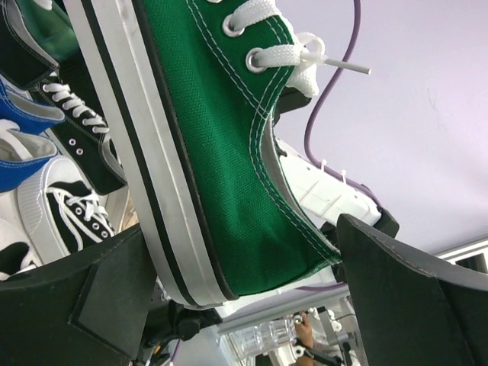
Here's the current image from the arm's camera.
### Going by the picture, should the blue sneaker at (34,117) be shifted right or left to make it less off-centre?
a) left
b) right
b

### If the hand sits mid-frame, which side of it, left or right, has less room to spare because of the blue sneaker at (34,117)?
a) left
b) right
a

